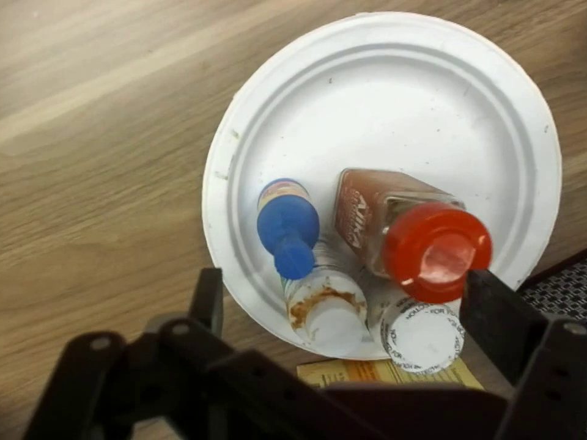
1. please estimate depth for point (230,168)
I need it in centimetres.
Approximately 26.6 centimetres.
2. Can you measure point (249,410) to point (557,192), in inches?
It's about 10.6 inches.
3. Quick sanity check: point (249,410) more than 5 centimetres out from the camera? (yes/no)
yes
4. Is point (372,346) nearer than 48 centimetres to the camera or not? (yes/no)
yes
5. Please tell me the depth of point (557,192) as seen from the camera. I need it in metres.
The depth is 0.286 metres.
